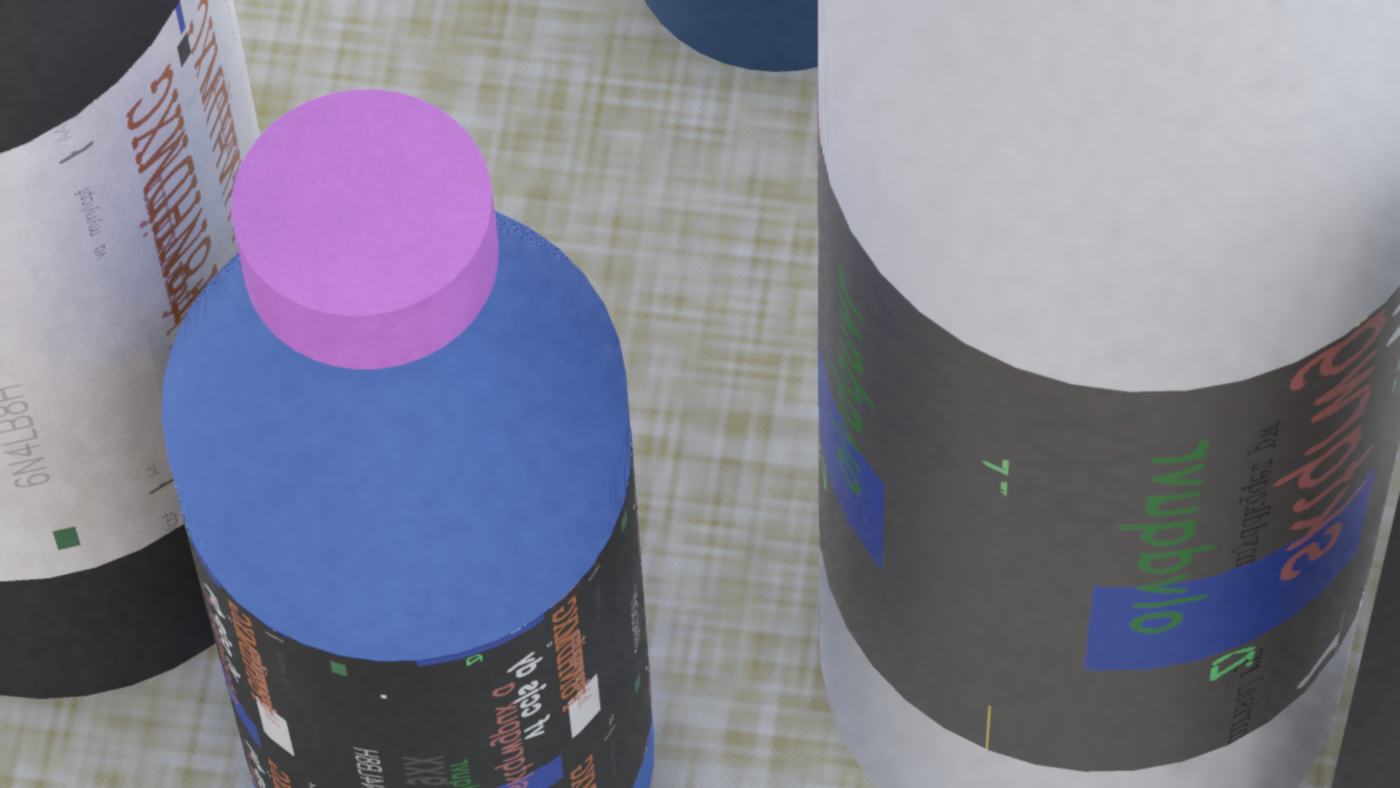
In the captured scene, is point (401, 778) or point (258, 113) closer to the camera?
point (401, 778)

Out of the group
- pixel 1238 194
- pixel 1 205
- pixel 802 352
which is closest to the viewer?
pixel 1238 194

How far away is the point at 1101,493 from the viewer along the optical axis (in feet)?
1.936

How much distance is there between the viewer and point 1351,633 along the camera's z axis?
679 mm

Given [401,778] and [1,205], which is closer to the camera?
[1,205]

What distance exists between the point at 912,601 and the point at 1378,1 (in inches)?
5.58

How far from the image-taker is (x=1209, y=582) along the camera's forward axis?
61.4 cm

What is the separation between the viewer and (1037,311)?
0.555m

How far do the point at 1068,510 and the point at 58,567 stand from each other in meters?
0.156

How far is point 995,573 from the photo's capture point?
2.026 feet

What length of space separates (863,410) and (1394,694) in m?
0.074

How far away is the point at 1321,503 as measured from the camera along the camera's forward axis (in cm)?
61.1

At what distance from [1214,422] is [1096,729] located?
8.7 cm

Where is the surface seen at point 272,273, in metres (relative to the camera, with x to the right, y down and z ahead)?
(-0.049, -0.014, 0.565)

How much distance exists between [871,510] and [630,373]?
11.3 centimetres

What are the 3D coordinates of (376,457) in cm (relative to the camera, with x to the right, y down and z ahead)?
(-3.8, 0.7, 58.6)

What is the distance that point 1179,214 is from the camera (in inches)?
20.97

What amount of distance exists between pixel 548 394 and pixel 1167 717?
105 millimetres

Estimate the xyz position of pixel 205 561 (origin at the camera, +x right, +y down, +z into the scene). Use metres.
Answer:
(-0.062, 0.021, 0.619)

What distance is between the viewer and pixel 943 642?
2.113ft

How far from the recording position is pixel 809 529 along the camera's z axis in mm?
726

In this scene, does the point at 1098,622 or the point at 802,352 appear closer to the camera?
the point at 1098,622

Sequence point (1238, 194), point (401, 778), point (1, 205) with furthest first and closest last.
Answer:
point (401, 778), point (1, 205), point (1238, 194)
